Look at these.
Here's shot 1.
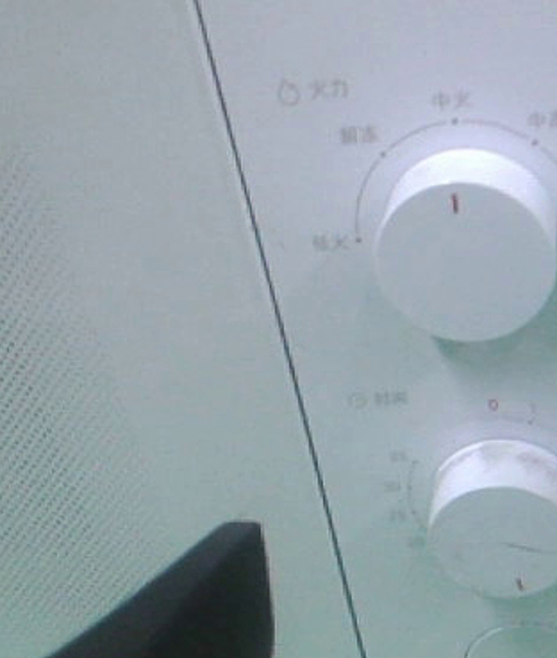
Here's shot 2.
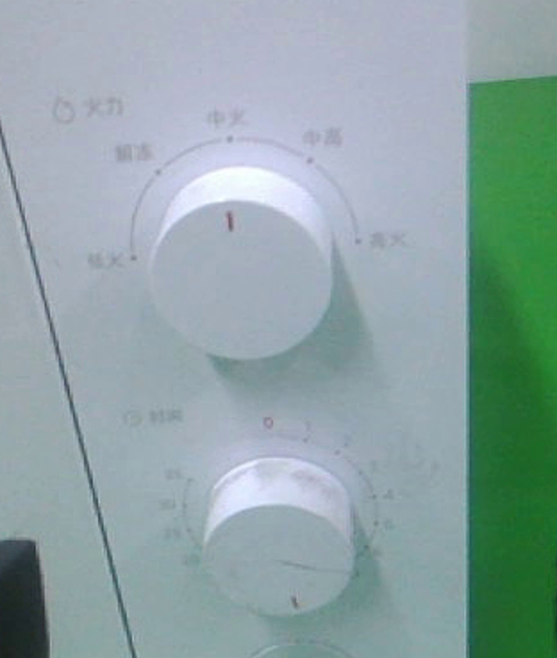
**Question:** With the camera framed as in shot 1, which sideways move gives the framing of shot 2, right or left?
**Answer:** Right.

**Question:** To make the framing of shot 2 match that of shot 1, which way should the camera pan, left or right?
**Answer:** Left.

